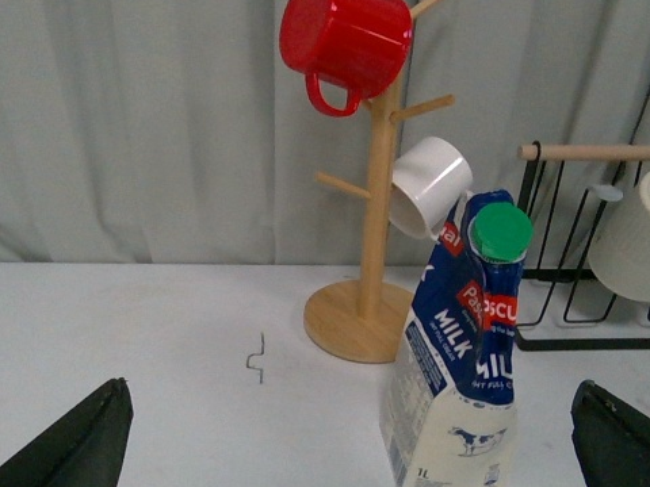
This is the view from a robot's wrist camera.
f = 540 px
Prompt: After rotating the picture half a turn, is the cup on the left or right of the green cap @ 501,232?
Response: right

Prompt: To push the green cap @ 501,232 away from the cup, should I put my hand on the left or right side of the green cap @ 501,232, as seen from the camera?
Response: left

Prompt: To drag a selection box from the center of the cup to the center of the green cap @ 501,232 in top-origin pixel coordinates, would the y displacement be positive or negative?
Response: positive

